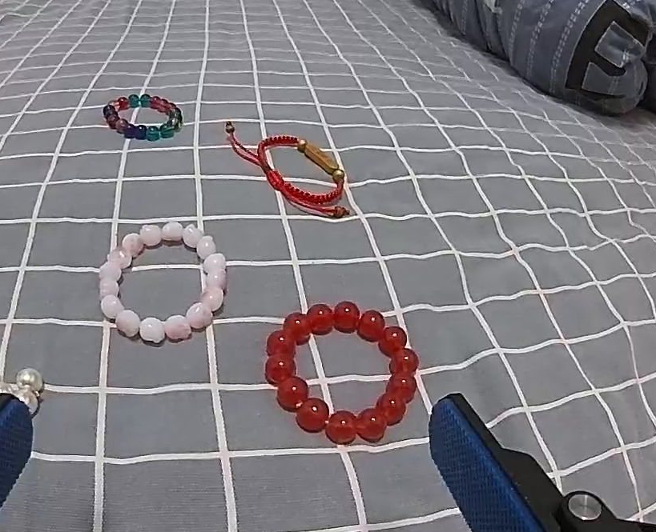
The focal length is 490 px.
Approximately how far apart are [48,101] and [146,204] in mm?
180

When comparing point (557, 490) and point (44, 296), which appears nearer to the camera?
point (557, 490)

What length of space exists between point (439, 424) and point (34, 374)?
6.46 inches

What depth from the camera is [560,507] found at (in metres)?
0.072

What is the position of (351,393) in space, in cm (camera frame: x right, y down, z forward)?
(1.2, 5.7, 21.8)

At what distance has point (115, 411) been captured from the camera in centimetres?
18.4

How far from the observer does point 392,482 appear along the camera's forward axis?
18.7 cm

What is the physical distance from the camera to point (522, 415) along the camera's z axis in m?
0.218

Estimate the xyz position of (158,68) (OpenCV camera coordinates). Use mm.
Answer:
(-156, -191, 426)

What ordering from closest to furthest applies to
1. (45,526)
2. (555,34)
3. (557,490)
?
(557,490) → (45,526) → (555,34)

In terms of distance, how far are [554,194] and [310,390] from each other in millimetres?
259

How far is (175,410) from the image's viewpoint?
0.626ft

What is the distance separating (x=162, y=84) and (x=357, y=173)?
20.0 centimetres

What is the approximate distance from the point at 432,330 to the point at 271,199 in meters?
0.126

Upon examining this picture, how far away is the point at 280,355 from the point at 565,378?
15.1 centimetres

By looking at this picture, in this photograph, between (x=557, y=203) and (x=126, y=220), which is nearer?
(x=126, y=220)

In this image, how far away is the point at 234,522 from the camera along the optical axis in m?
0.160

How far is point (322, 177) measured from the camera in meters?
0.326

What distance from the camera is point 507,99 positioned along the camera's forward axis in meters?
0.484

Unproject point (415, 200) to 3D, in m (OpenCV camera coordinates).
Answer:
(0.059, -0.043, 0.325)

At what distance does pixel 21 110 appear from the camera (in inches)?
13.19

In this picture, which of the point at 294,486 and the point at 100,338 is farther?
the point at 100,338

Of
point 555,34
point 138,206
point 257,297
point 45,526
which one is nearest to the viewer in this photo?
point 45,526
